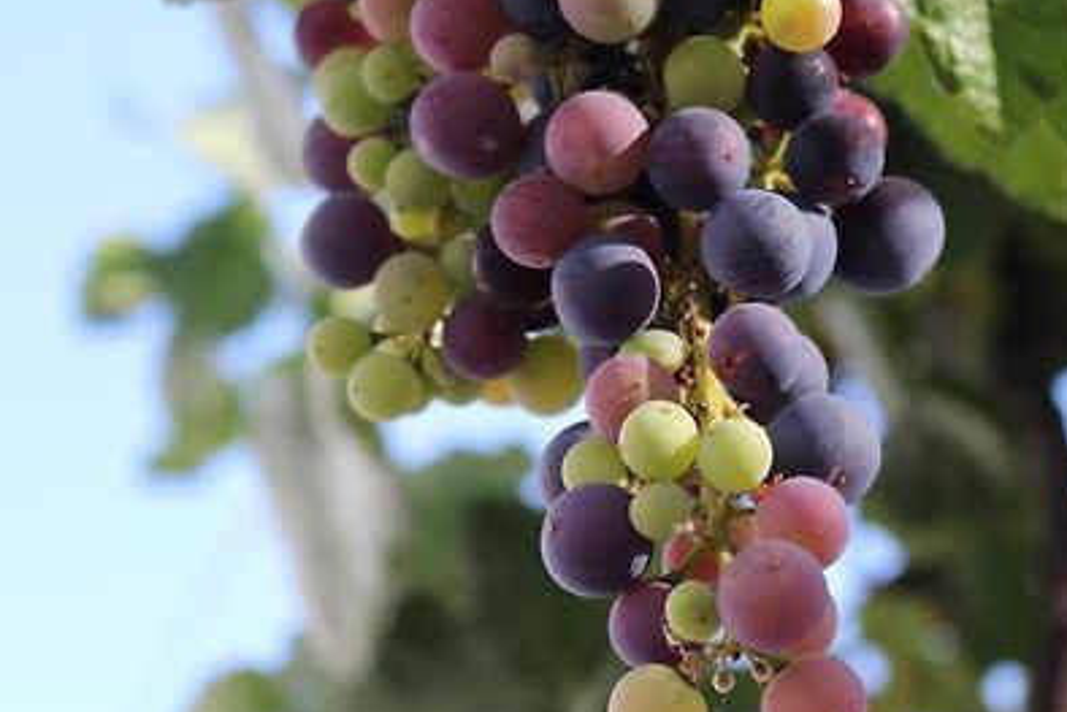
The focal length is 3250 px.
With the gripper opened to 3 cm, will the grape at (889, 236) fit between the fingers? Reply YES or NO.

YES

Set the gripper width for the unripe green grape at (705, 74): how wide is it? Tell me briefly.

1 cm or so.

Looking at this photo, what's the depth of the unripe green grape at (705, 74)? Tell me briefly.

Somewhere near 41 cm.

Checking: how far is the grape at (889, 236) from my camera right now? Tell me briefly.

42 cm.

